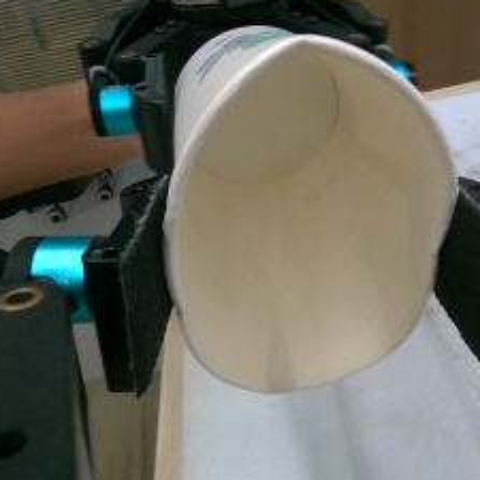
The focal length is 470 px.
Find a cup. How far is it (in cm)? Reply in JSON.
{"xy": [314, 184], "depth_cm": 15.4}
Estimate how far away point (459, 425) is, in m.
0.203
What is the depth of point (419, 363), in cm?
23.3
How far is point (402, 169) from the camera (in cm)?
10.6
